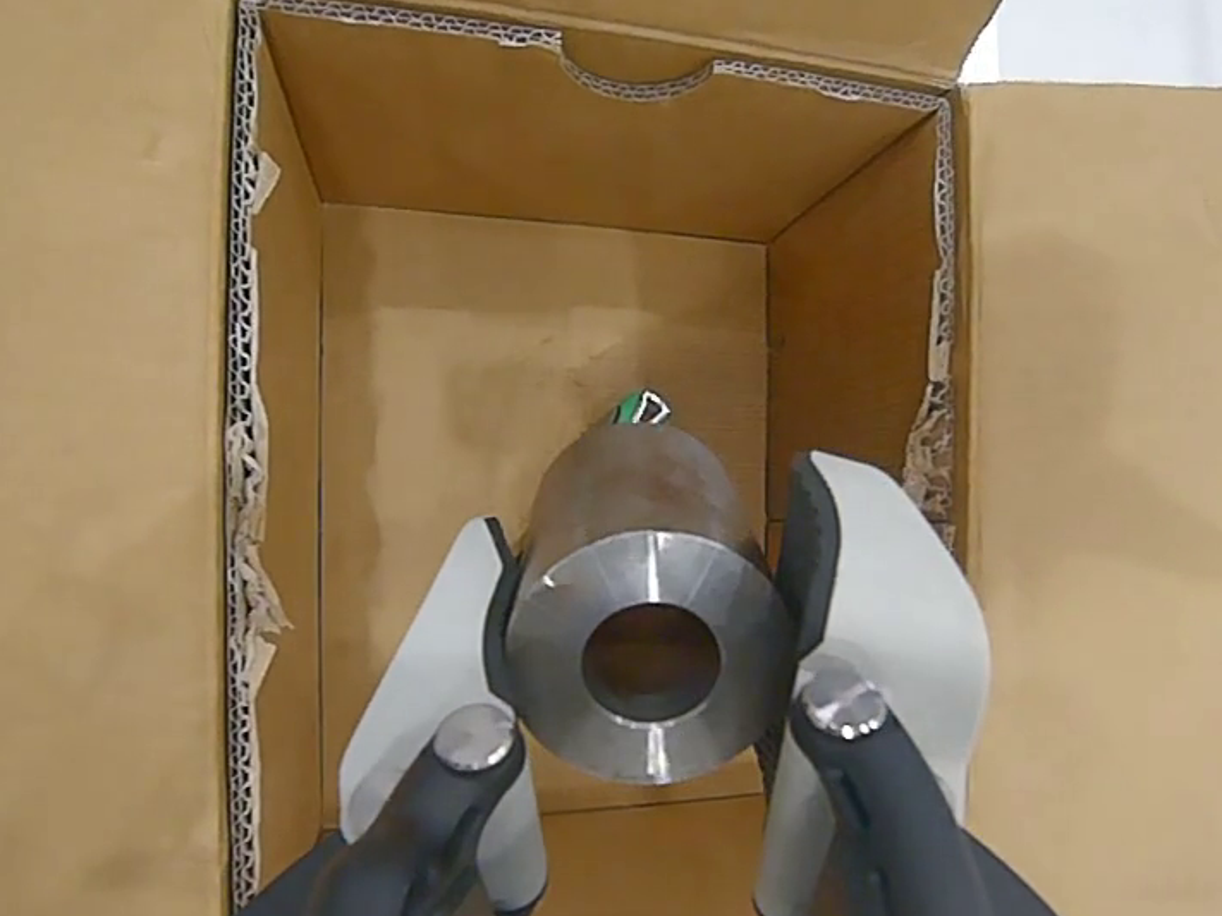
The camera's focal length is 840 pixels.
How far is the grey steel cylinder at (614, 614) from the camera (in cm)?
10.2
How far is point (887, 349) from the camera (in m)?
0.33
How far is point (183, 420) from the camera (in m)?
0.22
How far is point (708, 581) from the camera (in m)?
0.10
